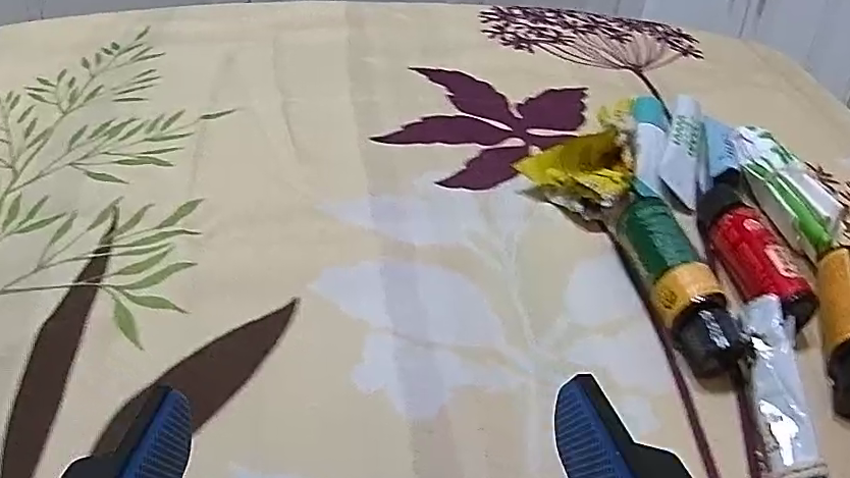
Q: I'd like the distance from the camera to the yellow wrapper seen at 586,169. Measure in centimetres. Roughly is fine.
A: 25
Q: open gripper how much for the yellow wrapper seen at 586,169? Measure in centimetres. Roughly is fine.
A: 3
